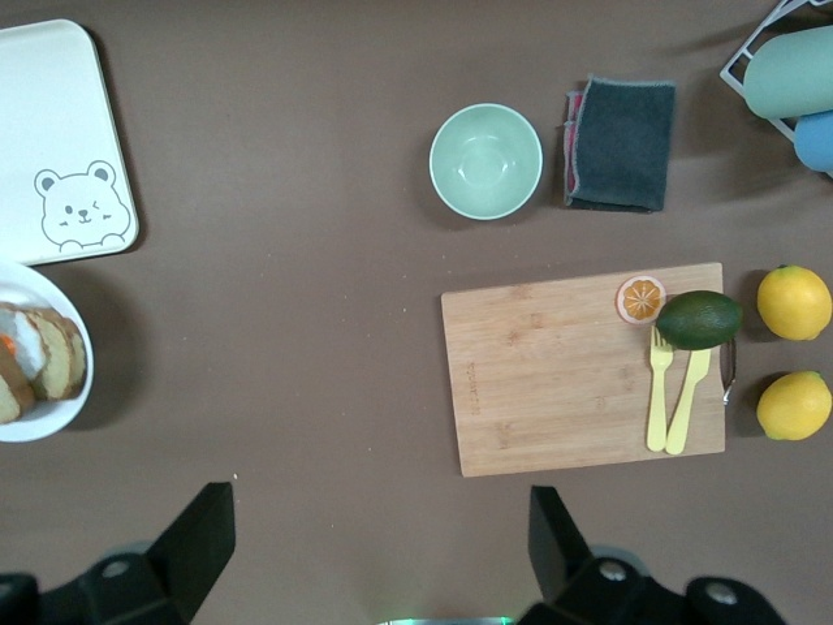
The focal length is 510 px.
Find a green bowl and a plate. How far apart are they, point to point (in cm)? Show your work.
Green bowl: at (487, 156), depth ~ 57.0 cm
Plate: at (24, 287), depth ~ 59.6 cm
Gap in the image plane ~ 56.8 cm
Depth gap = 59.6 - 57.0 = 2.6 cm
Straight-line distance = sqrt(gap in the image plane**2 + depth gap**2) = sqrt(56.8**2 + 2.6**2) = 56.9 cm
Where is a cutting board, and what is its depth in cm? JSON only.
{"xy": [551, 371], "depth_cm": 61.1}
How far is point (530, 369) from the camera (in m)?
0.612
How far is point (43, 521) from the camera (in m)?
0.700
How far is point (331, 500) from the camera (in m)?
0.675
